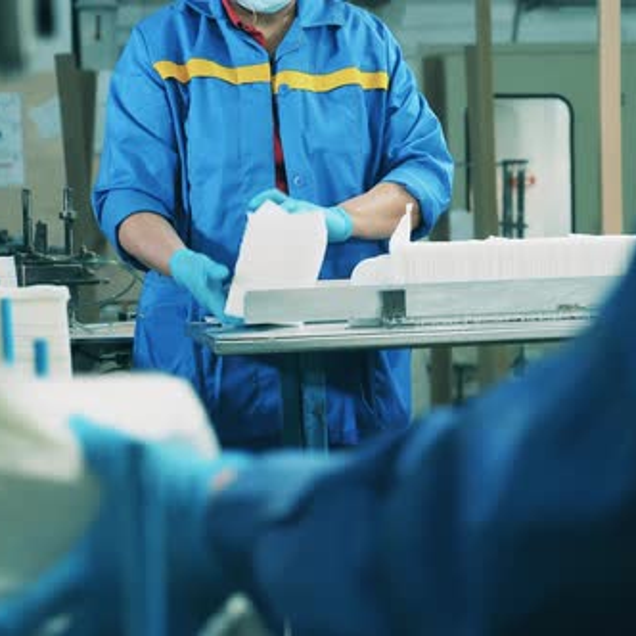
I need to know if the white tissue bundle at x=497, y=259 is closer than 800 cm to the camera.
Yes.
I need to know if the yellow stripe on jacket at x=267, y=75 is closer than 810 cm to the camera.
Yes.
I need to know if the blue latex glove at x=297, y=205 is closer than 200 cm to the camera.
No.
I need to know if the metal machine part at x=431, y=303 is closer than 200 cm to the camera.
No.
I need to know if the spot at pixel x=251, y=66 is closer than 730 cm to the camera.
Yes.
